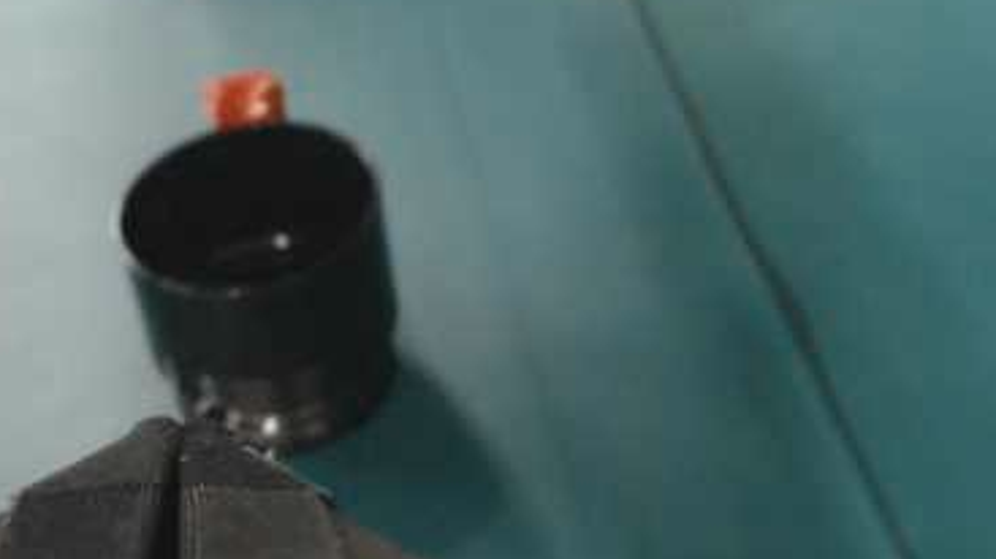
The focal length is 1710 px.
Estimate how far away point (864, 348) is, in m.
0.463
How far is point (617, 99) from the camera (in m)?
0.562
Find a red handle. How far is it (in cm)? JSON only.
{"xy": [242, 96], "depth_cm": 51.7}
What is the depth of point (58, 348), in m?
0.528
